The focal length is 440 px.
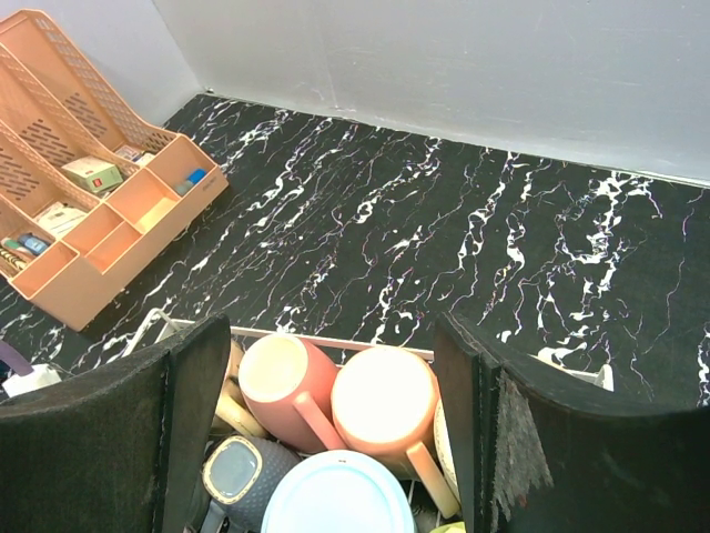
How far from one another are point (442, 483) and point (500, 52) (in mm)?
514

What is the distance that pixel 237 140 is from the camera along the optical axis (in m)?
0.819

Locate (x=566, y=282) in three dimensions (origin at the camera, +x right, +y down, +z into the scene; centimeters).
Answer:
(23.5, 1.3, 48.5)

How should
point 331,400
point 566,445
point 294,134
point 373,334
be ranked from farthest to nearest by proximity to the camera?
point 294,134
point 373,334
point 331,400
point 566,445

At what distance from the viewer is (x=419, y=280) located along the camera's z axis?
0.534 m

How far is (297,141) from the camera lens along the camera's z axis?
77.0 cm

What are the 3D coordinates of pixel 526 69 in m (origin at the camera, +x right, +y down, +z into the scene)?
(0.219, -0.258, 0.555)

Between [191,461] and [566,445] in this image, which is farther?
[191,461]

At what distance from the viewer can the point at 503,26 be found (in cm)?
53.2

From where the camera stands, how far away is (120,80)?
0.863m

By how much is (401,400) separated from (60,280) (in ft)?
1.650

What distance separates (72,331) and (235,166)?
1.202 ft

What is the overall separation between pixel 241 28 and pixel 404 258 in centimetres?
55.0

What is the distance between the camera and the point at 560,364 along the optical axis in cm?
43.2

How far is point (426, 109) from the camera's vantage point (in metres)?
0.685

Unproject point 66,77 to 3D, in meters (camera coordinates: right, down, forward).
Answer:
(-0.506, -0.337, 0.752)

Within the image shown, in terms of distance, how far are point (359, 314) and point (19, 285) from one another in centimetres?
45.8

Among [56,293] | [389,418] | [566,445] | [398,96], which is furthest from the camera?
[398,96]

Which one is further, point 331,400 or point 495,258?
point 495,258

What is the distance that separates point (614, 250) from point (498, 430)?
48.0cm

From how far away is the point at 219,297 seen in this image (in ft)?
1.954

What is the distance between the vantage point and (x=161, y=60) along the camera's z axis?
0.914m

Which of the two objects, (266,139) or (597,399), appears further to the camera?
(266,139)
